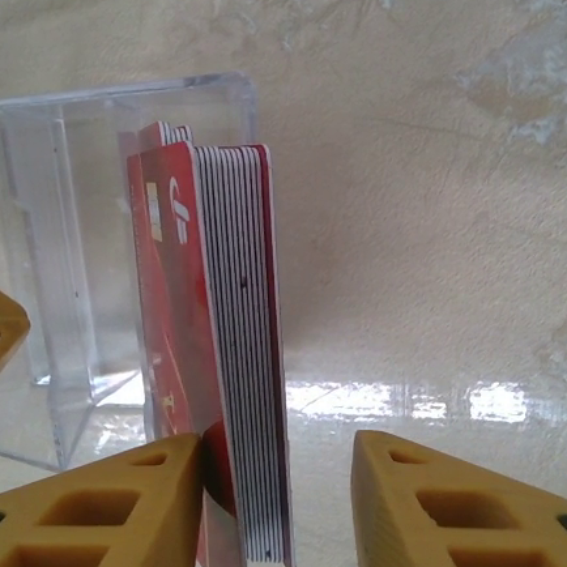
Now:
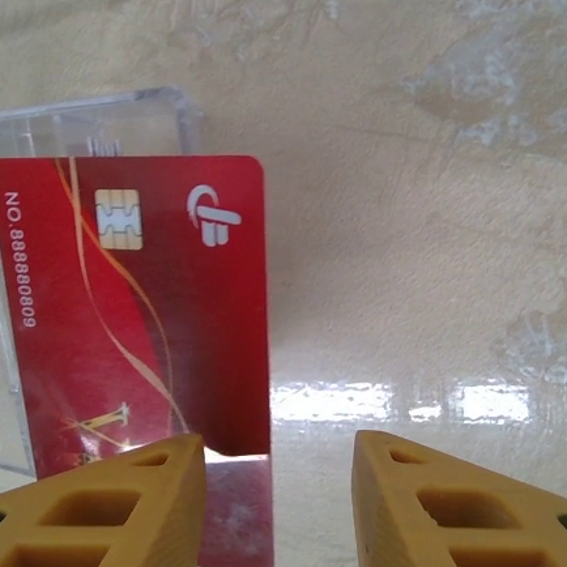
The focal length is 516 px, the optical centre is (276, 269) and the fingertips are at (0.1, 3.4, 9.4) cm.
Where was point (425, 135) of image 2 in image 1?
[477, 132]
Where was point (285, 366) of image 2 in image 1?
[319, 365]
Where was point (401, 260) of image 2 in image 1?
[445, 260]
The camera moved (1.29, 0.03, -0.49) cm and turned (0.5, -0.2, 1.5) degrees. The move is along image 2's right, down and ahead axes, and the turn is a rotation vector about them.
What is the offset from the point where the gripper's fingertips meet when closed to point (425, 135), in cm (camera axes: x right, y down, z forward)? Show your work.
Match in image 1: (477, 132)
Lens distortion: small
With the camera's turn undone = (477, 132) rotated by (-0.5, 0.2, -1.5) degrees = (475, 131)
Shift in x = 475 − 425 = 50 px
Pixels from centre = 475 − 276 = 199 px
Depth = (focal length × move right − pixels from centre × move ahead) / shift = (516 × 1.29 − 199 × (-0.49)) / 50 = (665.64 − (-97.51)) / 50 = 763.15 / 50 = 15.3 cm
Right of the camera = (x − centre x) × depth / focal length = (425 − 276) × 15.3 / 516 = 4.4 cm
Down from the camera = (y − centre y) × depth / focal length = (135 − 269) × 15.3 / 516 = -4.0 cm
From the fingertips = (right, down, depth) − fingertips = (4.4, -4.0, 15.3) − (0.1, 3.4, 9.4) = (4.3, -7.4, 5.9) cm
Between the fingers? no
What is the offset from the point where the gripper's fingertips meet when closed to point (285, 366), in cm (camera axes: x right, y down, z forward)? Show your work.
Match in image 1: (319, 365)
Lens distortion: small
With the camera's turn undone = (319, 365) rotated by (-0.5, 0.2, -1.5) degrees = (323, 369)
Shift in x = 323 − 285 = 38 px
Pixels from centre = 323 − 276 = 47 px
Depth = (focal length × move right − pixels from centre × move ahead) / shift = (516 × 1.29 − 47 × (-0.49)) / 38 = (665.64 − (-23.03)) / 38 = 688.67 / 38 = 18.1 cm
Right of the camera = (x − centre x) × depth / focal length = (285 − 276) × 18.1 / 516 = 0.3 cm
Down from the camera = (y − centre y) × depth / focal length = (366 − 269) × 18.1 / 516 = 3.4 cm
From the fingertips = (right, down, depth) − fingertips = (0.3, 3.4, 18.1) − (0.1, 3.4, 9.4) = (0.2, 0.0, 8.7) cm
Between the fingers? no
